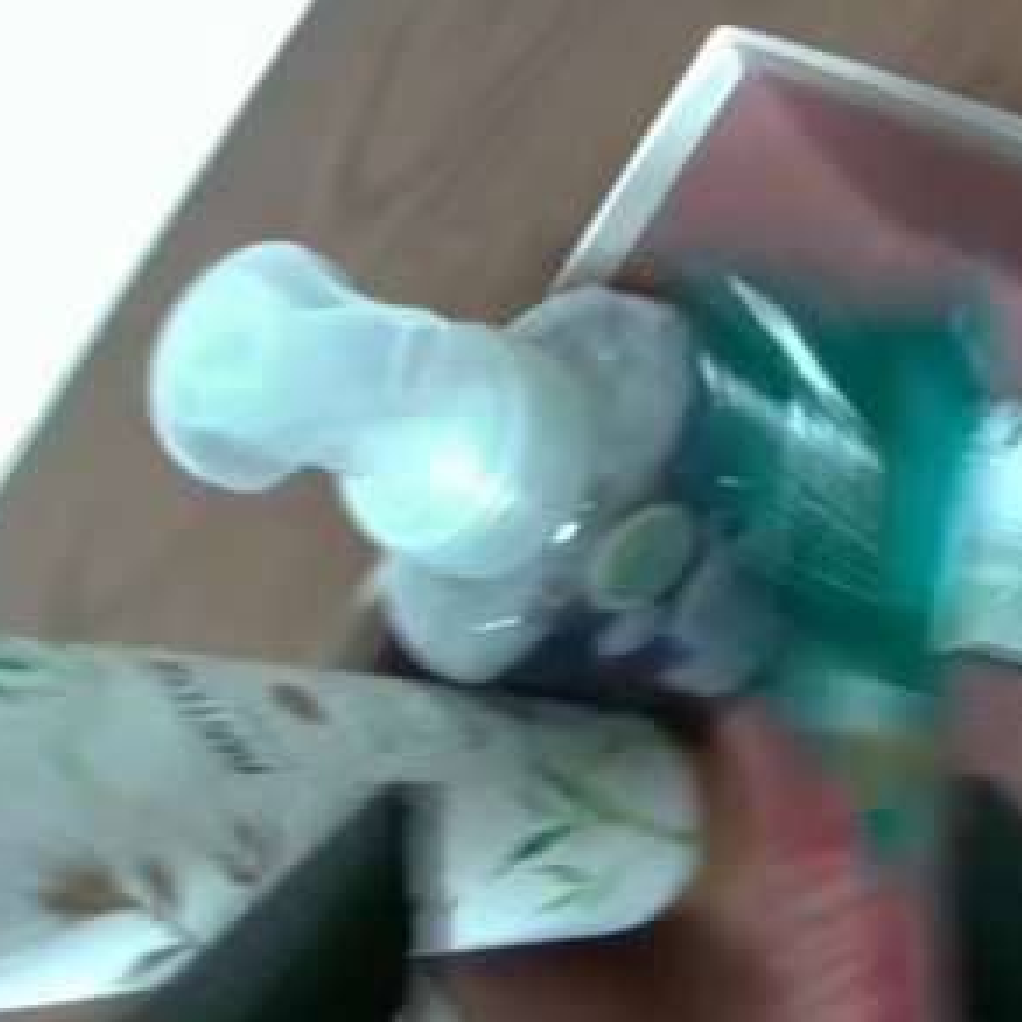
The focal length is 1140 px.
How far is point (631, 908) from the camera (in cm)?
23.0
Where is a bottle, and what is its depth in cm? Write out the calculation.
Position in the image: (495, 435)
Endpoints: (157, 432), (698, 507)
Apparent span = sqrt((698 - 157)^2 + (507 - 432)^2) = 546 px
Real span: about 9.1 cm
Distance = focal length * real span / apparent span = 1140 * 9.1 / 546 = 19.0 cm
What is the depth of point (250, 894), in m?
0.072
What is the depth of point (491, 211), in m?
0.379
